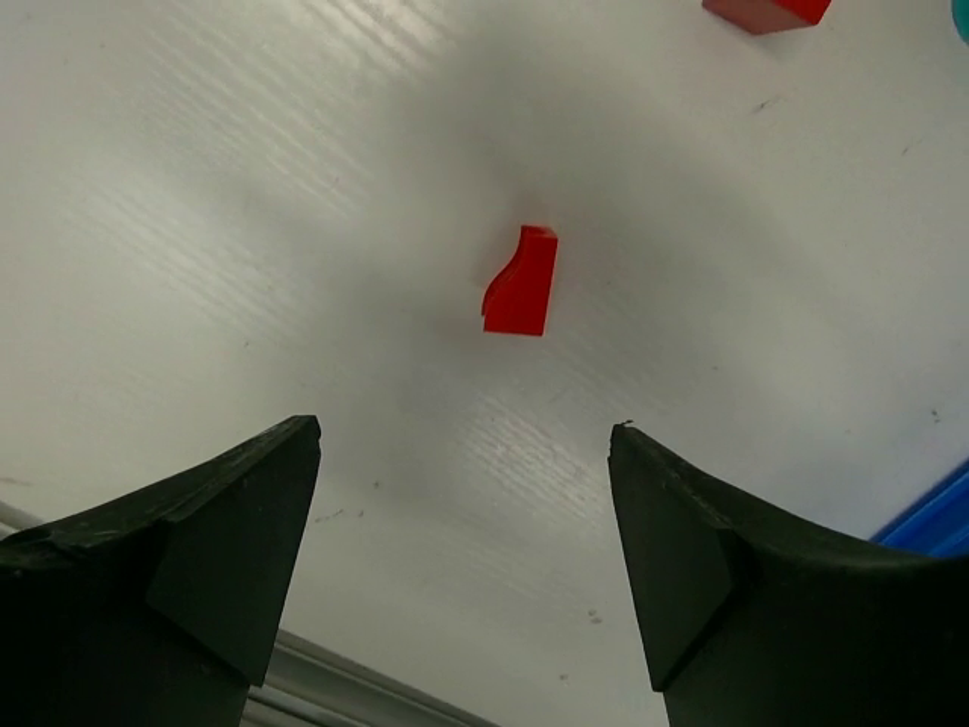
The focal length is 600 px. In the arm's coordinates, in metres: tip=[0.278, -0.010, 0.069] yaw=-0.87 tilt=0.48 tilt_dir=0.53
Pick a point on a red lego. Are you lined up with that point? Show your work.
Red lego: at (517, 296)
Going straight down, the gripper lands at: (452, 347)
Gap right in the image ≈ 0.020 m
Gap up in the image ≈ 0.022 m
Image right, in the arm's axes = (cos(yaw), sin(yaw)) = (cos(-0.87), sin(-0.87)) = (0.645, -0.764)
Image up, in the arm's axes = (-sin(yaw), cos(yaw)) = (0.764, 0.645)
Move = gap right * image right + gap up * image up = 0.020 * (0.645, -0.764) + 0.022 * (0.764, 0.645) = (0.030, -0.001) m
Target = tip + move = (0.278, -0.010) + (0.030, -0.001) = (0.308, -0.011) m
Length of the move = sqrt(0.030^2 + (-0.001)^2) = 0.030 m
Lined up (within 0.02 m)? 0.030 >= 0.02, so no
